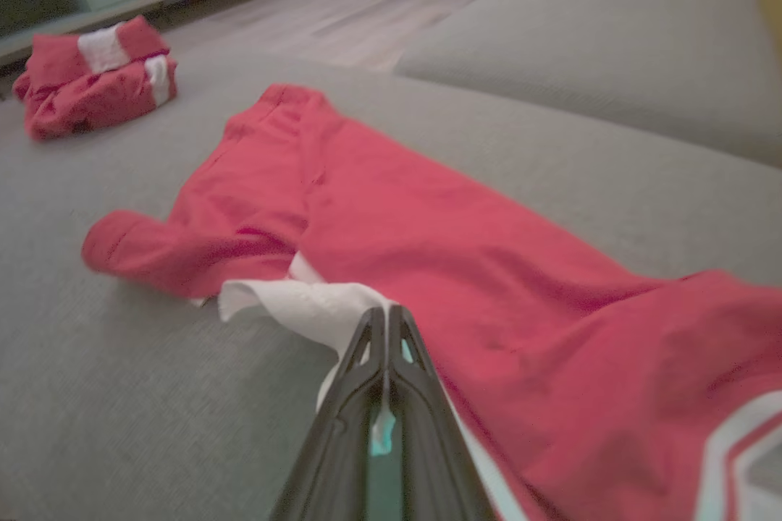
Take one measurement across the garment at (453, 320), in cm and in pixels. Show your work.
Actual span ≈ 31.1 cm
Endpoints: (175, 205), (767, 451)
Span in the image = √((767 − 175)² + (451 − 205)²) = 641 px
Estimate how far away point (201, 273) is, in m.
0.20
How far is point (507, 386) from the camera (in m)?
0.14
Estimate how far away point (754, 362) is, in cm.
12.3
